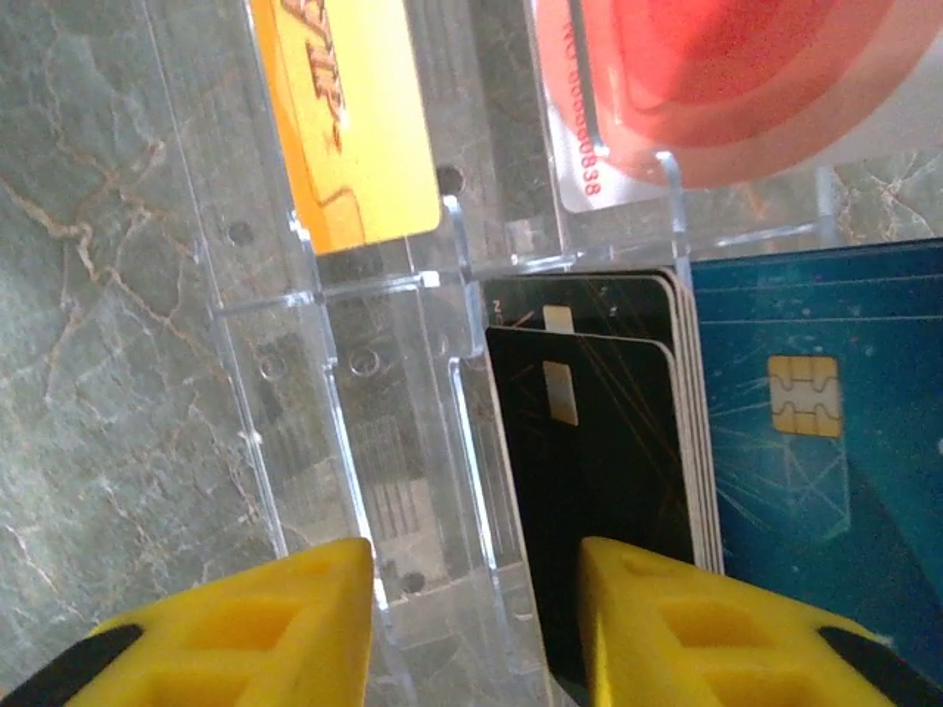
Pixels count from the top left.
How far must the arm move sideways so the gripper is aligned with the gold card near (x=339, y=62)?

2.6 cm left

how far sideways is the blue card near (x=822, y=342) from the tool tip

4.4 cm right

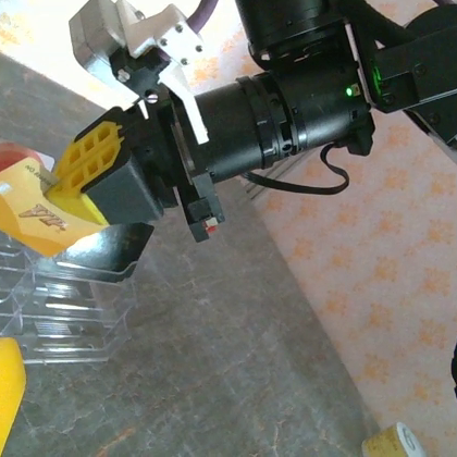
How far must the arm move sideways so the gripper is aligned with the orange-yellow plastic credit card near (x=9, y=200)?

13.9 cm left

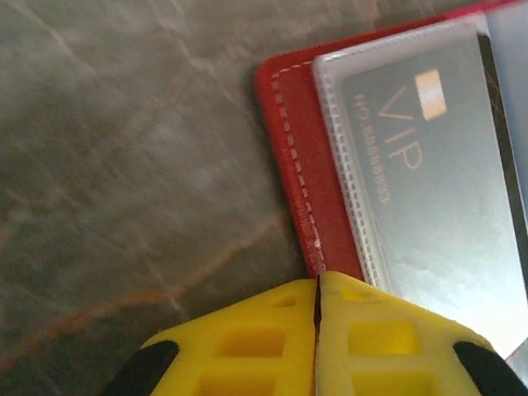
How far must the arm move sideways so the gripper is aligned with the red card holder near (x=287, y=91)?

0.7 cm left

